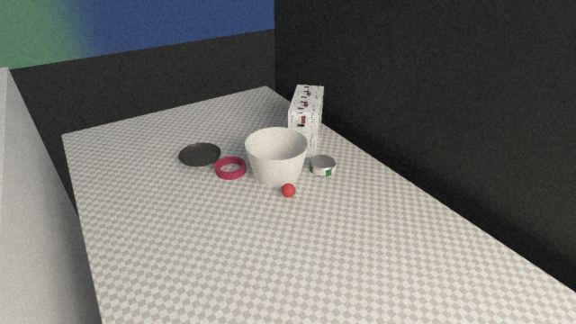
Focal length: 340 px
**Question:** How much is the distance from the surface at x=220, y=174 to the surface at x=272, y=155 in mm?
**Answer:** 192

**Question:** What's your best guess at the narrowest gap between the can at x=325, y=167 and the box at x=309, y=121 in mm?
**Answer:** 26

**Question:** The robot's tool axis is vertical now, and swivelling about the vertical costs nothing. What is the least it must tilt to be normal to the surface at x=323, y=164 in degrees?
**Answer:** 2

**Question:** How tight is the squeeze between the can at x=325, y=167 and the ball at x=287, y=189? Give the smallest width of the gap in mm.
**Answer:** 109

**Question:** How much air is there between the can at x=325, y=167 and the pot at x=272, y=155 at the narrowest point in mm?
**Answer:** 24

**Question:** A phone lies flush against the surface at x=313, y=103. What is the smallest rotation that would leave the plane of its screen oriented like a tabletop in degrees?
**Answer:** 0

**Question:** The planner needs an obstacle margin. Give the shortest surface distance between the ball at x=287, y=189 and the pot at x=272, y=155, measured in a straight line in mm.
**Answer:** 21

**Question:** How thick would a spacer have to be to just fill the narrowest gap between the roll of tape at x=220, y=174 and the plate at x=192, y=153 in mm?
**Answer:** 12

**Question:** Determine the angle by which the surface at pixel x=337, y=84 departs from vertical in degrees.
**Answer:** 0

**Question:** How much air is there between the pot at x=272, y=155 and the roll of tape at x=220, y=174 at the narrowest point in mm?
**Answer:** 21

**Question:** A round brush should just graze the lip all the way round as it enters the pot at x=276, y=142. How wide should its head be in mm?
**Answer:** 191

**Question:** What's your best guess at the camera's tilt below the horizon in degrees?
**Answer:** 35

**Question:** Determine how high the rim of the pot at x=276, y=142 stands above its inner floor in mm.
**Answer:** 107

